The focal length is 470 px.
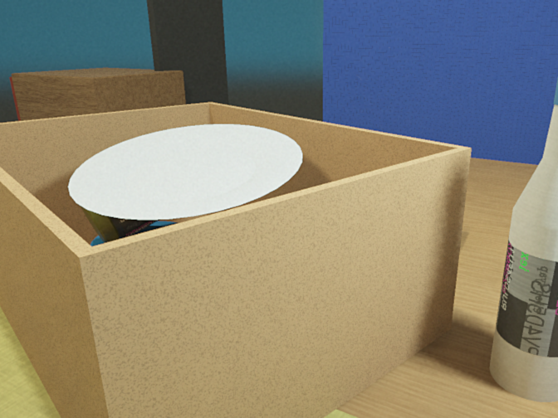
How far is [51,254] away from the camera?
0.239 meters

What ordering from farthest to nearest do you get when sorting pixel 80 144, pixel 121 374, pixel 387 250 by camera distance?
pixel 80 144 > pixel 387 250 > pixel 121 374

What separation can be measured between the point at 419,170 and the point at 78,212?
16.78 inches

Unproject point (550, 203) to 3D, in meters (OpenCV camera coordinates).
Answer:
(0.178, -0.004, 0.300)

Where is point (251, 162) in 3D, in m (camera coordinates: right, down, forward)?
(-0.027, -0.045, 0.467)

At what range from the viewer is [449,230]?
1.255 ft

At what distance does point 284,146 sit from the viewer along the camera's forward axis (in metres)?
0.475

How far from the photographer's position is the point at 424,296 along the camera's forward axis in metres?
0.383

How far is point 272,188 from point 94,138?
290mm

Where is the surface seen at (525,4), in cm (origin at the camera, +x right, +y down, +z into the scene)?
(48.5, -40.4, 90.4)

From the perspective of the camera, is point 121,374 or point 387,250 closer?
point 121,374

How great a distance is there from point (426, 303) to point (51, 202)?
1.416ft

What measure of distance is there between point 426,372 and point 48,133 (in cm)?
46.4

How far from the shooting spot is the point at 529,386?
339mm

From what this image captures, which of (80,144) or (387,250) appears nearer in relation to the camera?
(387,250)

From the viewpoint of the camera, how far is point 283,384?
0.298 m

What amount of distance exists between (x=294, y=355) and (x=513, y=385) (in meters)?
0.179

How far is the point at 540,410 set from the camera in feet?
1.089

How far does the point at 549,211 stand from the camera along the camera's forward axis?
30.0cm

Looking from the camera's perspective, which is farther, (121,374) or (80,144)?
(80,144)

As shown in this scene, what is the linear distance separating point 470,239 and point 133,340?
0.514m

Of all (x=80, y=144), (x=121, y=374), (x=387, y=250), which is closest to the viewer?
(x=121, y=374)

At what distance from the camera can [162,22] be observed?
6.533ft
